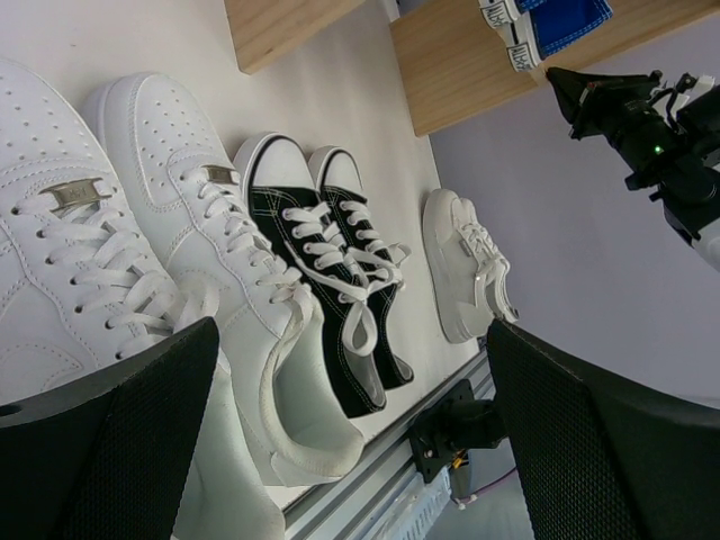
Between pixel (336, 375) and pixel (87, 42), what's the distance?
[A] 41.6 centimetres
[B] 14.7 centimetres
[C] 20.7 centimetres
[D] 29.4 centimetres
D
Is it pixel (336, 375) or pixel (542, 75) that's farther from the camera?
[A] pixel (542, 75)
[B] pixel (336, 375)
A
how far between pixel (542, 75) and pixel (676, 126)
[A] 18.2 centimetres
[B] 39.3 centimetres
A
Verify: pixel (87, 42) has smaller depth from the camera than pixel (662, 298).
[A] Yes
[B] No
A
